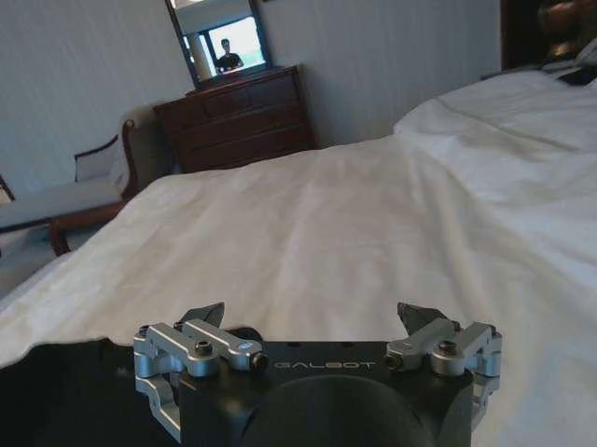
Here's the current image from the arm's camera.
<question>What's the camera's distance to the spot at pixel [459, 272]? Answer in centimetres.</question>
<answer>50.7</answer>
<question>Is the spot at pixel [106, 262] farther from the camera than the spot at pixel [103, 109]?</question>
<answer>No.</answer>
<question>Estimate how far from the lens the spot at pixel [403, 67] is. Answer in centimetres.</question>
<answer>297.8</answer>
<question>Range to the spot at pixel [397, 161]? Answer in centimetres.</question>
<answer>100.3</answer>
<question>Estimate depth: the spot at pixel [121, 428]. Answer in centimetres.</question>
<answer>40.8</answer>
<question>Determine whether the spot at pixel [188, 74] is located at a distance greater than 200 centimeters from the camera.</question>
<answer>Yes.</answer>
